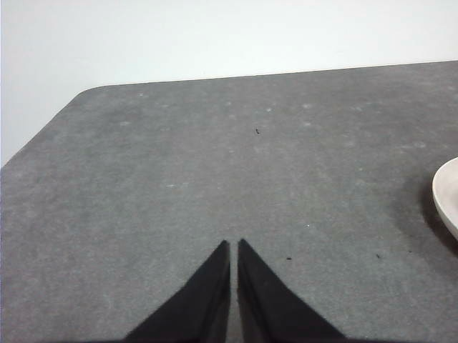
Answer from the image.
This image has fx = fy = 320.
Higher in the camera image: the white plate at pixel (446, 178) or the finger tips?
The white plate at pixel (446, 178).
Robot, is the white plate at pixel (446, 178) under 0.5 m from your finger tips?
Yes.
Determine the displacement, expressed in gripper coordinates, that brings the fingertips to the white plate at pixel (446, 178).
0.202 m to the right; 0.044 m down; 0.186 m forward.
